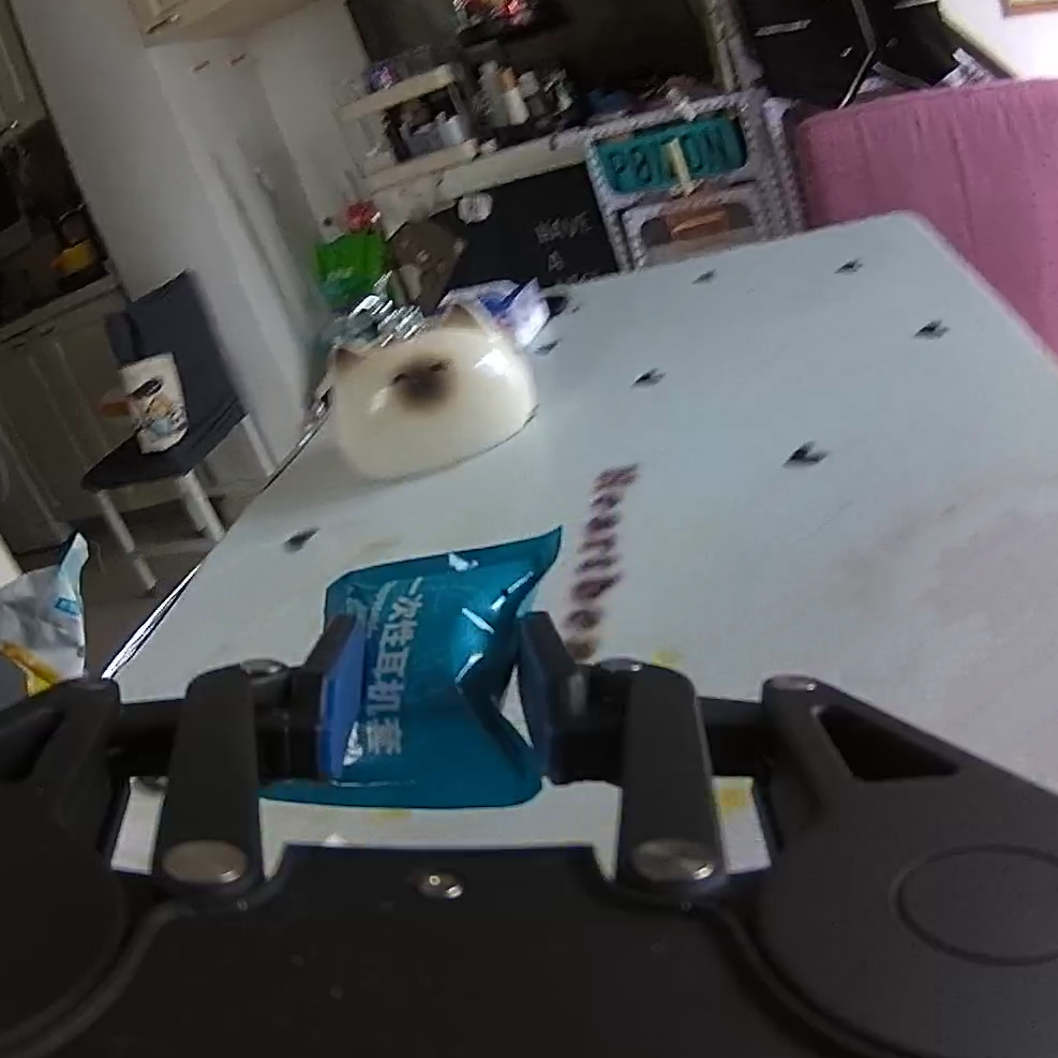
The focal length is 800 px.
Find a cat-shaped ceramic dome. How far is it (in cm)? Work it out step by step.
Position in the image: (426, 400)
Edge pixels: (332, 428), (526, 360)
Apparent size = √((526 - 332)² + (428 - 360)²) = 206 px
Physical size ≈ 17.7 cm
Depth = focal length · physical size / apparent size = 800 · 17.7 / 206 = 68.7 cm
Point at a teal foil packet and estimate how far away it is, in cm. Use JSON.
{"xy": [431, 739], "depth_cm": 12.6}
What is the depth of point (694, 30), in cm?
193.1
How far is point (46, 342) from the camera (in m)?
2.504
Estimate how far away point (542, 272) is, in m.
2.041
